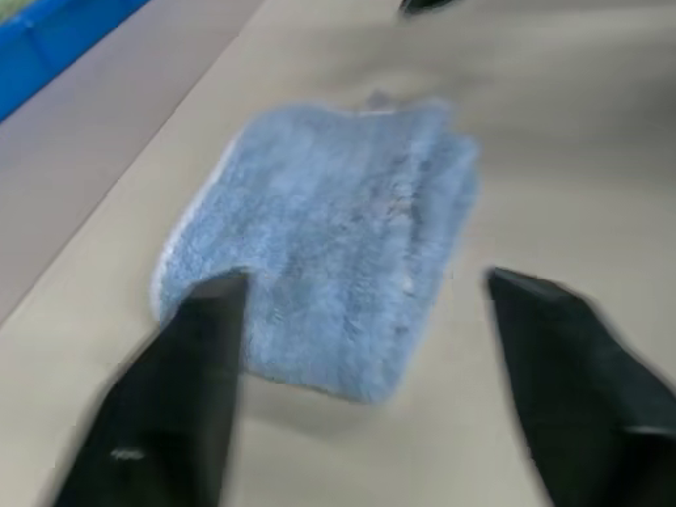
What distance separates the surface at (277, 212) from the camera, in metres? 0.245m.
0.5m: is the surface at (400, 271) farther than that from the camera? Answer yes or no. No.
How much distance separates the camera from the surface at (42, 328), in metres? 0.265m.
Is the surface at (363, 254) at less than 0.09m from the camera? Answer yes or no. No.
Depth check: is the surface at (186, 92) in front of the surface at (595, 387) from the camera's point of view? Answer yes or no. No.
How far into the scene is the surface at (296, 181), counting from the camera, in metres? 0.258m.
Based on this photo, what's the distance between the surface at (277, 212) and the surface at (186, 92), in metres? 0.207m.
